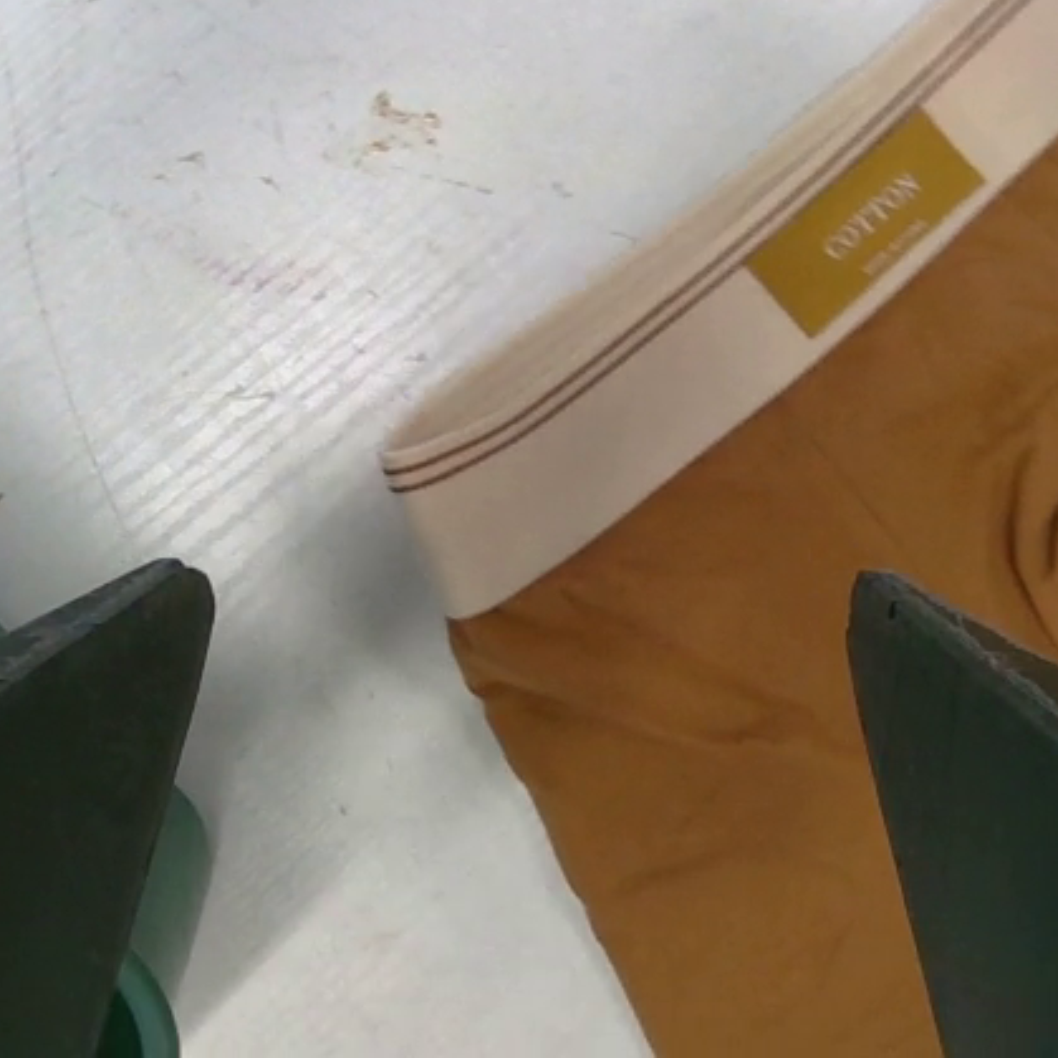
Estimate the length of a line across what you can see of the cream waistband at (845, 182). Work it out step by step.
Physical span ≈ 4.4 cm
Edges: (796, 123), (916, 269)
Span in pixels = √((916 - 796)² + (269 - 123)²) = 189 px
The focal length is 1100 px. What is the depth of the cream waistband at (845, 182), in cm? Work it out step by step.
Depth = focal length · physical span / span in pixels = 1100 · 4.4 / 189 = 25.6 cm
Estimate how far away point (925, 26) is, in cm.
25.5
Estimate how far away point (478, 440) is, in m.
0.25
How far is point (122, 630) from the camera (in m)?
0.12
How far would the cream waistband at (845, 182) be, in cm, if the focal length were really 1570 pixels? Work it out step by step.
Depth = focal length · physical span / span in pixels = 1570 · 4.4 / 189 = 36.6 cm
